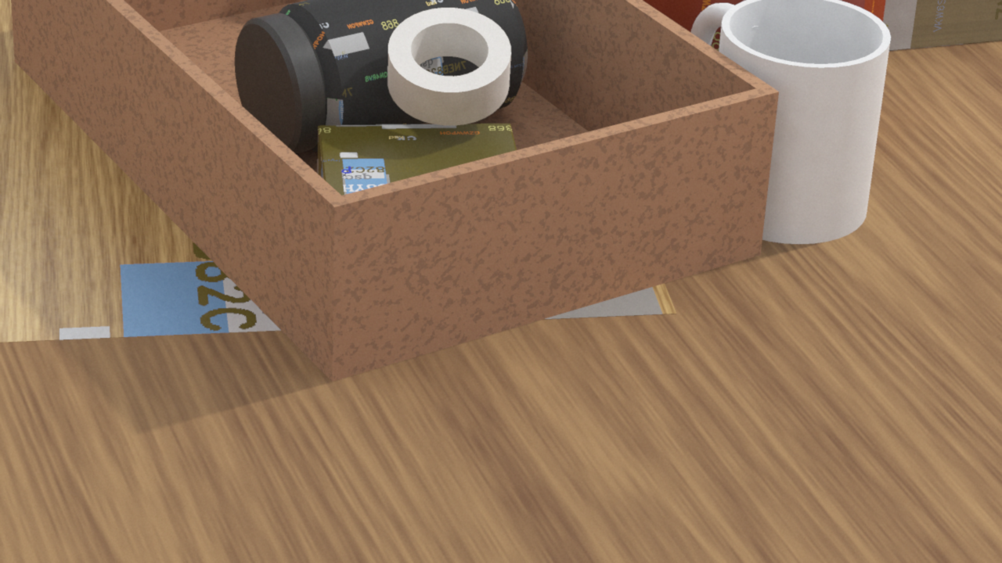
[request] distance from camera to the mug at (811, 105)? (in centimeters)
[reply] 103.0
[request] The spot at pixel (852, 174) vs the spot at pixel (892, 51): is the first one farther from the camera? Reply YES or NO.
[reply] NO.
[request] Is the spot at pixel (970, 113) set back farther from the camera than the spot at pixel (407, 259)? Reply YES or NO.
[reply] YES.
[request] How far does the camera sit from the spot at pixel (287, 73)? (in centimeters)
[reply] 106.1
[request] Not the pixel distance, the real one: how far is the spot at pixel (477, 5) from the mug at (811, 105)? (in centimeters)
[reply] 16.0
[request] Distance of the spot at pixel (477, 5) from the lens? (in centimeters)
[reply] 110.2
[request] How far from the camera would you say the spot at pixel (732, 8) is? (in centimeters)
[reply] 106.5
